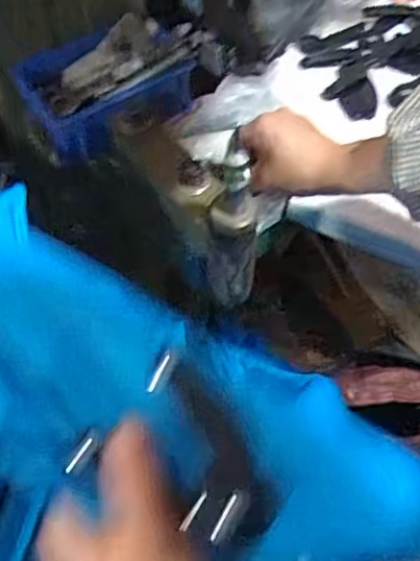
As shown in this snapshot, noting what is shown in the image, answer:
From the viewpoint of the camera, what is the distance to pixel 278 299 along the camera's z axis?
1.277 metres

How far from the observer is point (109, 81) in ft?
1.836

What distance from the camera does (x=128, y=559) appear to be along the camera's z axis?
27.2cm

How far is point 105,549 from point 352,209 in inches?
17.12

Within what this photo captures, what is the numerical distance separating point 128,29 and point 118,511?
1.378 ft

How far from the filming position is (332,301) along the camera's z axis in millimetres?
1286

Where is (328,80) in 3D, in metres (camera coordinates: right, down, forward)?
(0.138, -0.233, 0.748)

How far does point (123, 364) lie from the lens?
294mm

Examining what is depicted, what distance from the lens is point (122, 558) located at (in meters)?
0.272

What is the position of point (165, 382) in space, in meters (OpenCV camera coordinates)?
(-0.020, 0.045, 0.291)

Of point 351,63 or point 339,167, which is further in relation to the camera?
point 351,63

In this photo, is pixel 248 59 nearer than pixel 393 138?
Yes

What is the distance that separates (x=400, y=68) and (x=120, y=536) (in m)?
0.658

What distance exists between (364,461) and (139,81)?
0.368 metres

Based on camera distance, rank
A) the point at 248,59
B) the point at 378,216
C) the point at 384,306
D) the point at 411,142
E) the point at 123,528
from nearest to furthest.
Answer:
the point at 123,528 → the point at 248,59 → the point at 411,142 → the point at 378,216 → the point at 384,306

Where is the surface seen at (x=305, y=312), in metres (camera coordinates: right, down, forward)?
(0.188, 0.062, 1.287)

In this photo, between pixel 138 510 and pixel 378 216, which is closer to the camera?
pixel 138 510

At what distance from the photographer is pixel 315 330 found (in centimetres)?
128.6

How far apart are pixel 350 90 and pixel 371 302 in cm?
62.0

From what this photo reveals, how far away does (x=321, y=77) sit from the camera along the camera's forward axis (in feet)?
2.455

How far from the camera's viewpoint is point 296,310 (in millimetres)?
1284

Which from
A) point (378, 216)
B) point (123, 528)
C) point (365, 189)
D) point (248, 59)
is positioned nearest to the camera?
point (123, 528)

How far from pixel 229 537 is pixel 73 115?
0.384 meters
